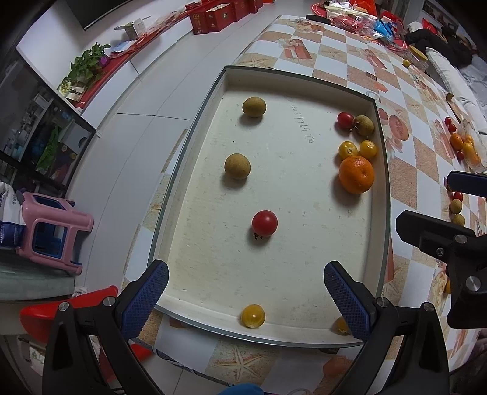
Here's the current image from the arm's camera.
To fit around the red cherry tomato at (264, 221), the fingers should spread 22 mm.
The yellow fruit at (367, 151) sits 176 mm from the camera.
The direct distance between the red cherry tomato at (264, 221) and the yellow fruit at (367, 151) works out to 147 mm.
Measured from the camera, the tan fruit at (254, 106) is 189 mm away.
